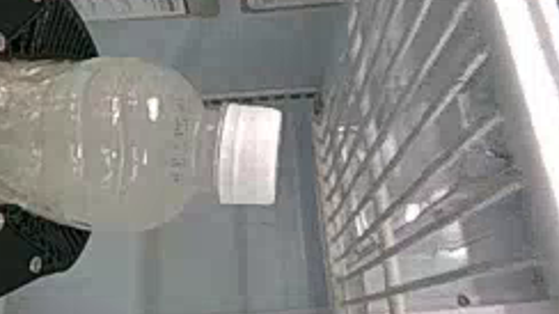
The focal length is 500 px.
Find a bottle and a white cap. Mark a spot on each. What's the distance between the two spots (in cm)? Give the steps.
Bottle: pixel (88, 140), depth ~ 13.1 cm
White cap: pixel (253, 124), depth ~ 14.6 cm
Gap across the image ~ 4.4 cm
Depth gap = 14.6 - 13.1 = 1.5 cm
Distance = sqrt(gap across the image**2 + depth gap**2) = sqrt(4.4**2 + 1.5**2) = 4.6 cm
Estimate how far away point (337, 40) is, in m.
0.341
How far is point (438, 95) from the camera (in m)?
0.155
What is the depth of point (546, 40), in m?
0.100
